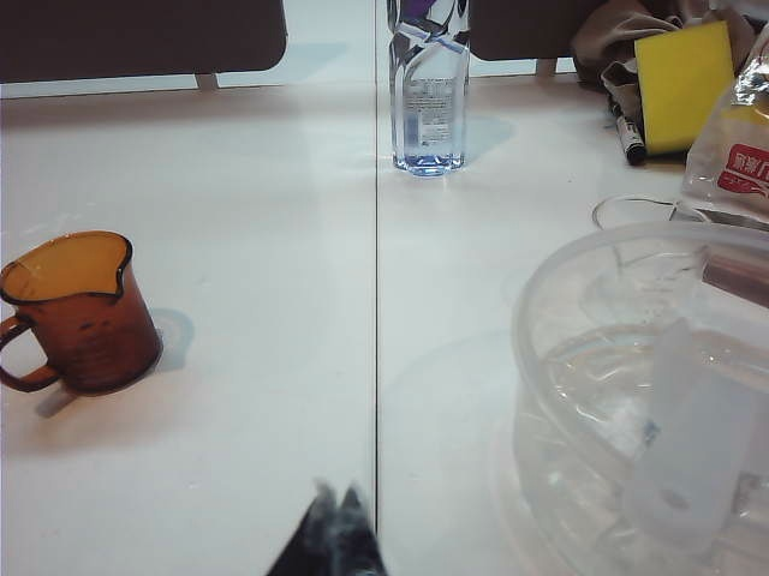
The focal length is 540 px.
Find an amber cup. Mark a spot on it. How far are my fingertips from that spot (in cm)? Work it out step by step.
Where the fingertips would meet: at (340, 498), depth ≈ 9.6 cm
Amber cup: at (76, 315), depth ≈ 24.3 cm
Forward = object depth - fingertip depth = 24.3 - 9.6 = 14.7 cm
Right of the fingertips ≈ -13.1 cm
Down from the fingertips ≈ -2.4 cm
Total distance = √(forward² + right² + down²) = √(14.7² + (-13.1)² + (-2.4)²) = 19.8 cm
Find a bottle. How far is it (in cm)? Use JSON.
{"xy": [429, 84], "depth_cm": 40.8}
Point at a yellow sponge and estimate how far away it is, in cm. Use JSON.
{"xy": [684, 66], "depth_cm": 44.2}
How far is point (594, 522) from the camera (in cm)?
20.1
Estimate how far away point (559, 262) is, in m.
0.35
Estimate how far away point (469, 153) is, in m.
0.48
